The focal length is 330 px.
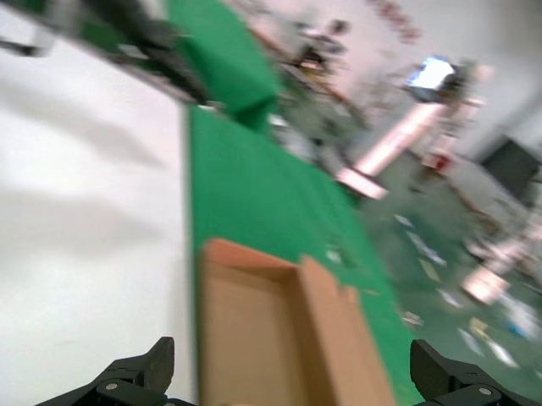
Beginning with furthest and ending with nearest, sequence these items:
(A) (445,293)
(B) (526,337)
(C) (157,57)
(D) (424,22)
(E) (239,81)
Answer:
(D) (424,22) > (B) (526,337) > (A) (445,293) > (E) (239,81) > (C) (157,57)

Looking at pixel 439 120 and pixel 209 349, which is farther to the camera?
pixel 439 120

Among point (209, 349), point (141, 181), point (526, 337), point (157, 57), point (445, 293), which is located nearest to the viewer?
point (209, 349)

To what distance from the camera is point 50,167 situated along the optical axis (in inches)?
18.15

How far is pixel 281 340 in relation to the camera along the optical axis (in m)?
0.52

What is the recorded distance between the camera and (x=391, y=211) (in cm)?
417.5

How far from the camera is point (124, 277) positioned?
42.0 centimetres

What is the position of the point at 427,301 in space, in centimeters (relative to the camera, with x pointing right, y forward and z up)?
(135.5, 289.2, -84.6)

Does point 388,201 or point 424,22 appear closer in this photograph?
point 388,201

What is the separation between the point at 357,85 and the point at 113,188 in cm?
624.0

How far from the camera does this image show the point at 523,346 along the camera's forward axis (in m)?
3.60

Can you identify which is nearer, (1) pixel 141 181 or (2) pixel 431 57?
(1) pixel 141 181

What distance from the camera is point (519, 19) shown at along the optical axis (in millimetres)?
5486

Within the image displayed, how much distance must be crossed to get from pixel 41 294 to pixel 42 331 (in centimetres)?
4.1

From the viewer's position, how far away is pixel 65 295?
1.177ft

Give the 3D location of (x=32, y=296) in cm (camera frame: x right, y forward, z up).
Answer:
(-24.7, 33.8, -9.4)

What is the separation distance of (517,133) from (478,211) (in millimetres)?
1811

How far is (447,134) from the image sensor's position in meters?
3.10

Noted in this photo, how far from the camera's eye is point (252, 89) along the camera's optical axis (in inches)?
56.80

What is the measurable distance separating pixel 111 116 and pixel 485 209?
23.057 feet

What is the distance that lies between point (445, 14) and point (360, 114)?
207.0cm

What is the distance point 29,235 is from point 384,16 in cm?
629.6

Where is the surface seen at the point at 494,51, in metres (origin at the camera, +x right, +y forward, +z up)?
(3.891, 5.766, 2.714)
